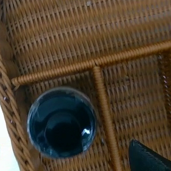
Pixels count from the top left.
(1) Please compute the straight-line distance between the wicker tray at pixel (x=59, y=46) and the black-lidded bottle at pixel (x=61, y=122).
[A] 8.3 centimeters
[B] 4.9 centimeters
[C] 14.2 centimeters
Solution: [C] 14.2 centimeters
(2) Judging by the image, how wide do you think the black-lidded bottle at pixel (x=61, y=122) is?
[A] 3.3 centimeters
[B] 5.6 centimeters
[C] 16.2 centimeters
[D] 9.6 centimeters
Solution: [B] 5.6 centimeters
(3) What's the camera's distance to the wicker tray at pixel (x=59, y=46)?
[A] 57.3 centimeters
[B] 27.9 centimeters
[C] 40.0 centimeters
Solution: [B] 27.9 centimeters
